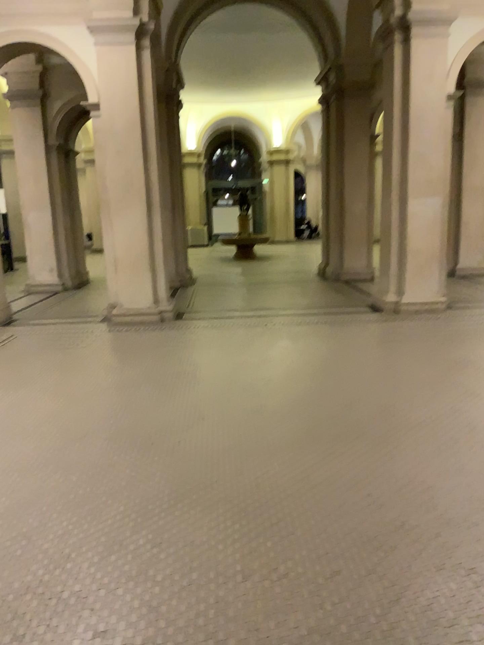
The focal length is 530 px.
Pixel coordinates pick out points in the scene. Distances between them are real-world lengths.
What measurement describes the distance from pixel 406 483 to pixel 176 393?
227cm

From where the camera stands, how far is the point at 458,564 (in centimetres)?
241

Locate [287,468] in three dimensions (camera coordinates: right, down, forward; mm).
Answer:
(292, 964, 3363)

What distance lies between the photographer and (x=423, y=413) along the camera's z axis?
421 centimetres

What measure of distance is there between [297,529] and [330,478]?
22.9 inches

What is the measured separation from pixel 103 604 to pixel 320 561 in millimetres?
963

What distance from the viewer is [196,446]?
12.2 feet

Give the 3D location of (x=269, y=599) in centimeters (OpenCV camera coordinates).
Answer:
(12, 118, 222)

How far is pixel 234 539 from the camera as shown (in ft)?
8.65

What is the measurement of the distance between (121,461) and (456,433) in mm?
2350

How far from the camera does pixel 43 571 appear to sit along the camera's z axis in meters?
2.43

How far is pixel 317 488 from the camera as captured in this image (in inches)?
122

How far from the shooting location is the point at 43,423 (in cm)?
421

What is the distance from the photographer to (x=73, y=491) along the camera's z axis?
3.15 metres

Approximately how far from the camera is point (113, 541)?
2643mm

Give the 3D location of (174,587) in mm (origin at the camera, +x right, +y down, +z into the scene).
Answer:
(-290, 1174, 2311)
